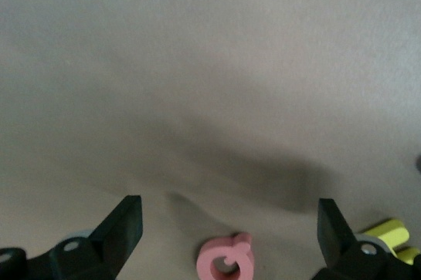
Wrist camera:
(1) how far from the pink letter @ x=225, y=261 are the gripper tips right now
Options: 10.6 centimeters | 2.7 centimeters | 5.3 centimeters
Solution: 2.7 centimeters
